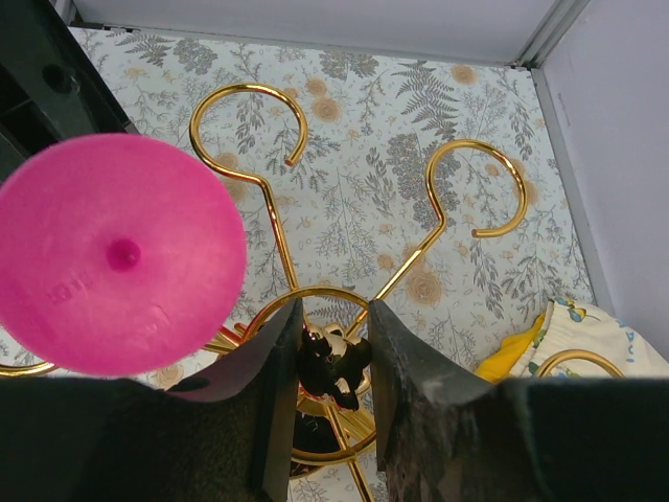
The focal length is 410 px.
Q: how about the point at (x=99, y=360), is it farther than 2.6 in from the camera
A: Yes
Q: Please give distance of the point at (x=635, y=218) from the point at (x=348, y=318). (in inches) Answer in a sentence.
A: The distance from the point at (x=635, y=218) to the point at (x=348, y=318) is 15.3 in.
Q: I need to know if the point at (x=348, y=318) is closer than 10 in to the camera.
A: No
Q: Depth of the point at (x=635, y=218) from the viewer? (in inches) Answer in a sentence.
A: Seen from the camera, the point at (x=635, y=218) lies at a depth of 20.3 in.
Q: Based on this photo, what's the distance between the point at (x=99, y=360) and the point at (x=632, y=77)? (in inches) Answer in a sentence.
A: The distance from the point at (x=99, y=360) to the point at (x=632, y=77) is 25.7 in.
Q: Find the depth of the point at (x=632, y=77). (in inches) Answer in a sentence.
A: Along the camera's viewing axis, the point at (x=632, y=77) is 20.4 in out.
